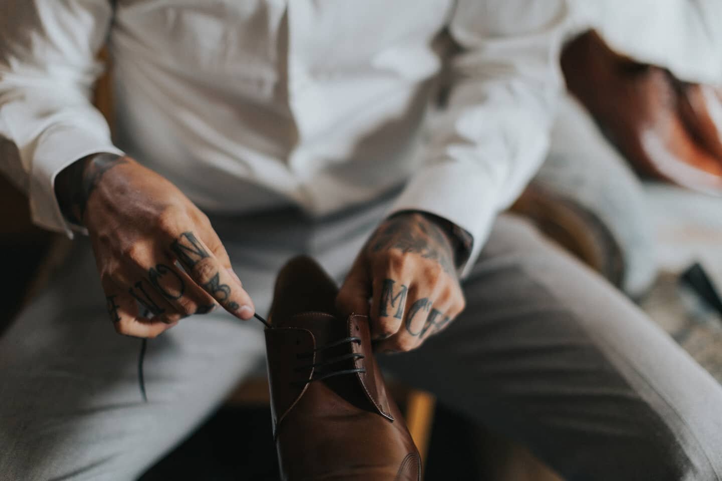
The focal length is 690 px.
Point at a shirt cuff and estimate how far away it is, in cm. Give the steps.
Pixel: (455, 200)
Edge pixels: (414, 175), (492, 223)
Apparent size = √((492 - 414)² + (223 - 175)²) = 92 px
Physical size ≈ 10.2 cm
Distance = focal length × physical size / apparent size = 690 × 10.2 / 92 = 76.5 cm
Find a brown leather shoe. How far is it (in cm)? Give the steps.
Pixel: (331, 389)
Edge pixels: (287, 264), (363, 480)
Apparent size = √((363 - 287)² + (480 - 264)²) = 229 px
Physical size ≈ 20.5 cm
Distance = focal length × physical size / apparent size = 690 × 20.5 / 229 = 61.8 cm
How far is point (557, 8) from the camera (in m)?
0.845
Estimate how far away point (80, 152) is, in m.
0.700
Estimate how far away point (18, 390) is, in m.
0.694
